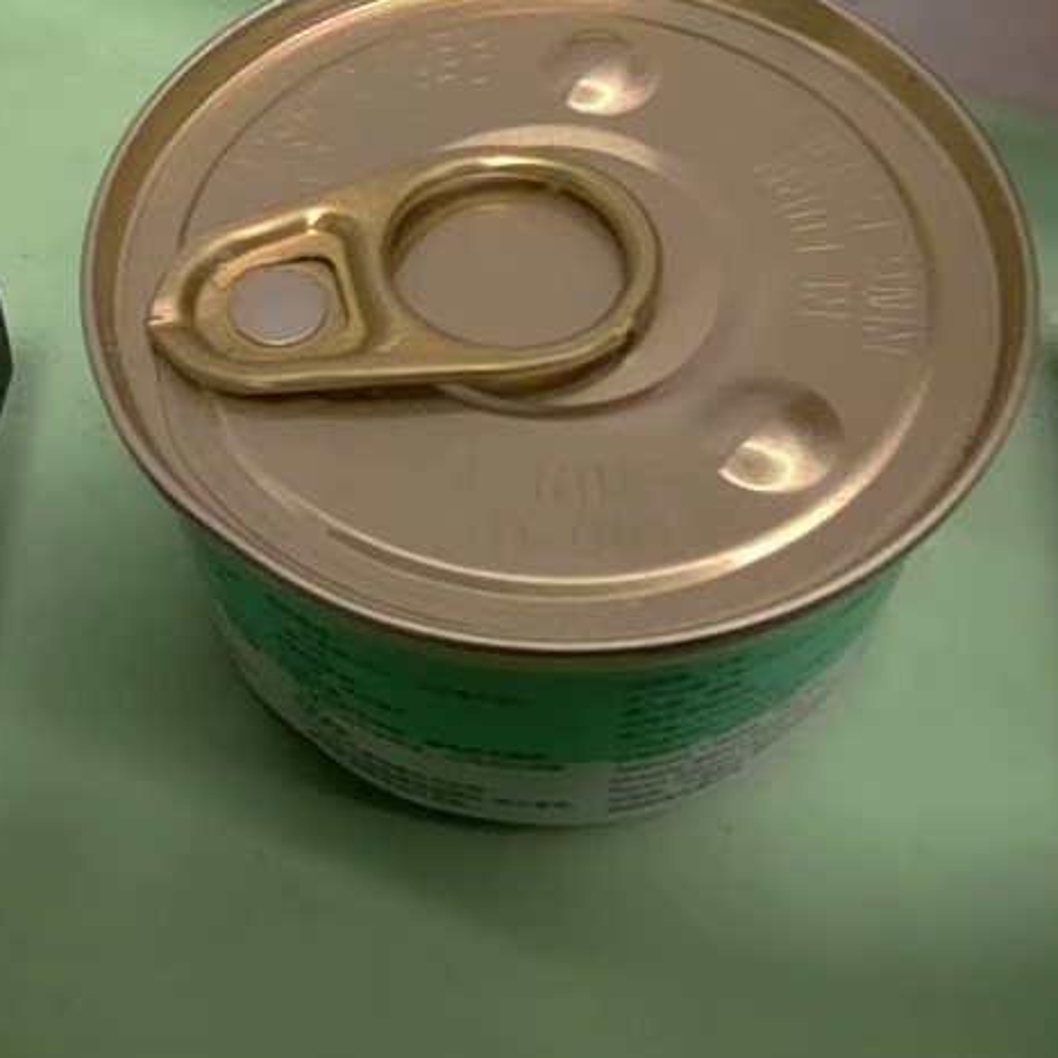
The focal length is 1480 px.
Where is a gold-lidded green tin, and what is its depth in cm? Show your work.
Location: (559, 359)
Edge pixels: (169, 81), (883, 593)
Apparent size = √((883 − 169)² + (593 − 81)²) = 879 px
Physical size ≈ 6.2 cm
Distance from the camera = focal length × physical size ÷ apparent size = 1480 × 6.2 ÷ 879 = 10.4 cm
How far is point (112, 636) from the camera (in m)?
0.134
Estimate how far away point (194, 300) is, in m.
0.102
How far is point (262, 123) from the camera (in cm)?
11.1
